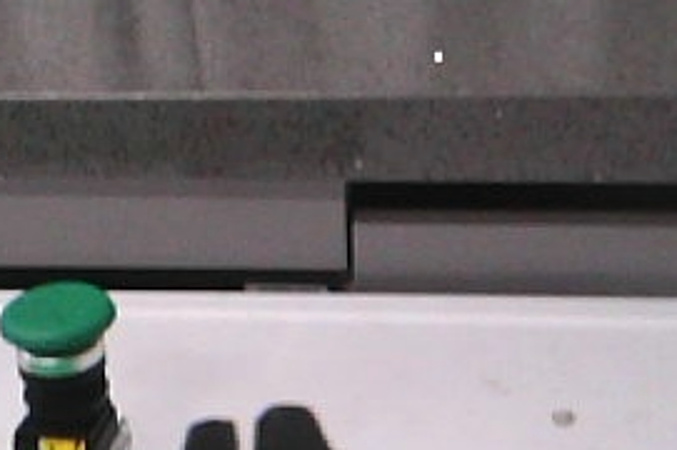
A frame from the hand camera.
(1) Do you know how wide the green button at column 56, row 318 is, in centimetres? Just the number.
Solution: 3.6
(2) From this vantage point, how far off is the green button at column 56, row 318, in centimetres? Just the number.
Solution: 39.9
